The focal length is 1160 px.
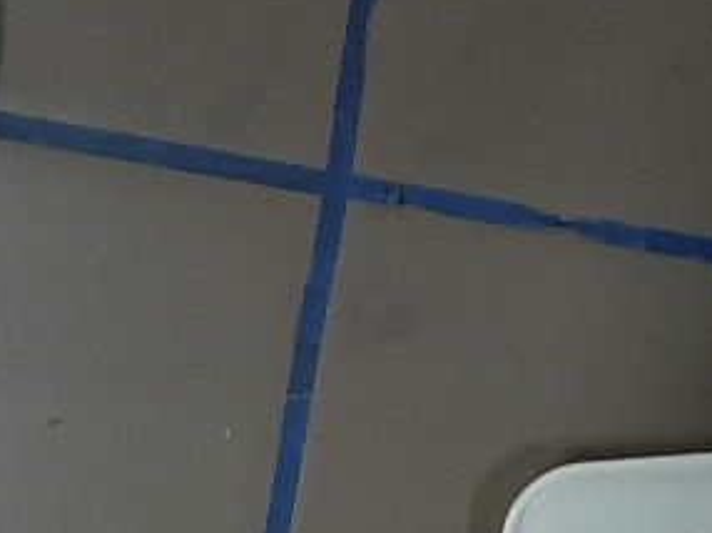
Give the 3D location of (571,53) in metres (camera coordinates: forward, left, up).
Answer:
(0.456, -0.083, 0.082)

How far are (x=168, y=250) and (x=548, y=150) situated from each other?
15.3 cm

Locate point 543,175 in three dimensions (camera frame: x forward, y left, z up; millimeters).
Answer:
(458, -74, 35)

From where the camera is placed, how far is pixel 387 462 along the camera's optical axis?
0.463 metres

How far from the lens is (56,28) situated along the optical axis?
446 mm

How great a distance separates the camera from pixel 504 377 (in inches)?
18.22

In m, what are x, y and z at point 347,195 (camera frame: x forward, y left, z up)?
(0.454, 0.003, 0.027)

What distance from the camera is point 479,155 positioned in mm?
456

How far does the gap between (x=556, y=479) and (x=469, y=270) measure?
9.3 centimetres

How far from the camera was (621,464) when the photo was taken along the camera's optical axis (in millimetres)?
460

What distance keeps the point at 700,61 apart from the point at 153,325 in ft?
0.778

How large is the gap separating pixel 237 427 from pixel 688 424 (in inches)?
7.24

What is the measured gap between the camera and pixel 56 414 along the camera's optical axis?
454 mm

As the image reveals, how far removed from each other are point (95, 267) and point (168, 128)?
6.0 centimetres

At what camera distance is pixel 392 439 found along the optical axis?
0.462m

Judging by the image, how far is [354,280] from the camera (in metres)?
0.457

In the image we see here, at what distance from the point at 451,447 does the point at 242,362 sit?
0.298 feet

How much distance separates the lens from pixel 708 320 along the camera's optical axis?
0.466 metres
